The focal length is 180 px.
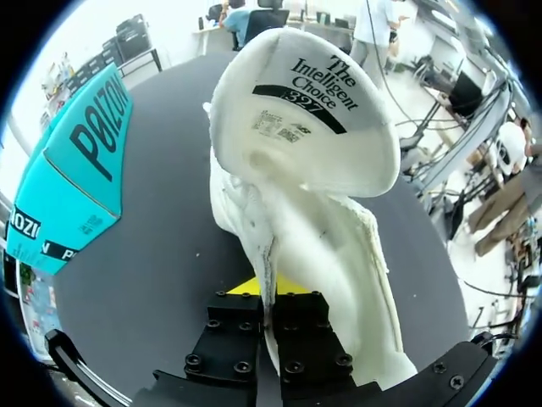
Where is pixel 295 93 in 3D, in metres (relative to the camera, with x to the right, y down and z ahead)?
(0.010, -0.048, 0.064)

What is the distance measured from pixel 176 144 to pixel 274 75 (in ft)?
0.803

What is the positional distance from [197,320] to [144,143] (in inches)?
11.71

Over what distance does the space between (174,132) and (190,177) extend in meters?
0.118

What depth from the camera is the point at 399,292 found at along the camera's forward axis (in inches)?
6.06

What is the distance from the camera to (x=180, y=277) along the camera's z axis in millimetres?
162

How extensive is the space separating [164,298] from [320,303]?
165 mm

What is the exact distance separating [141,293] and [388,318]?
0.840 feet

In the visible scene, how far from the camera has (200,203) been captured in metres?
0.200

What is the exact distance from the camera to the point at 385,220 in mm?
193

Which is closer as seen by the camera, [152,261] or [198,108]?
[152,261]

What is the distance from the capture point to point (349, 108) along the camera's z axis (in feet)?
0.205

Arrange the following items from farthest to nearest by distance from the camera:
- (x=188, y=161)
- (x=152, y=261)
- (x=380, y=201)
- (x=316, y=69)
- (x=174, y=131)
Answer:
(x=174, y=131) → (x=188, y=161) → (x=380, y=201) → (x=152, y=261) → (x=316, y=69)

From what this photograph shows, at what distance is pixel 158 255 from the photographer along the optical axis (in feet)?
0.560

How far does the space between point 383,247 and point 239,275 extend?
0.166 meters

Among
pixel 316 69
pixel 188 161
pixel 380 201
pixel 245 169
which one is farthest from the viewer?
pixel 188 161

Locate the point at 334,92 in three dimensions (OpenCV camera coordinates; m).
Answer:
(0.026, -0.047, 0.059)

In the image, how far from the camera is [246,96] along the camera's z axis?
0.065 meters

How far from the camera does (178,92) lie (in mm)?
326

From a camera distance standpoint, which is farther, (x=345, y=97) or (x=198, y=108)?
(x=198, y=108)

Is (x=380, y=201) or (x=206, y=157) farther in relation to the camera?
(x=206, y=157)

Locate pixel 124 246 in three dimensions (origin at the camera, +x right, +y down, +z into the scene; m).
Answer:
(-0.193, 0.050, 0.171)

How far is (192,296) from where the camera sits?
0.508ft
